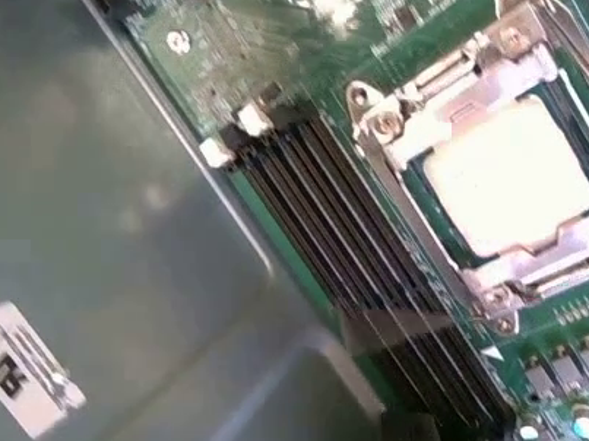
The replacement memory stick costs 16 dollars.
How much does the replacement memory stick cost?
The replacement memory stick costs 16 dollars.

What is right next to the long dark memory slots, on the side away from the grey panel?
The processor in its metal socket frame

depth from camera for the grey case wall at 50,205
approximately 16.6 cm

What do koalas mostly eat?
Koalas mostly eat eucalyptus leaves.

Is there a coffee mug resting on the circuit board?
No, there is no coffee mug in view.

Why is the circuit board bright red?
The circuit board is actually green, not red.

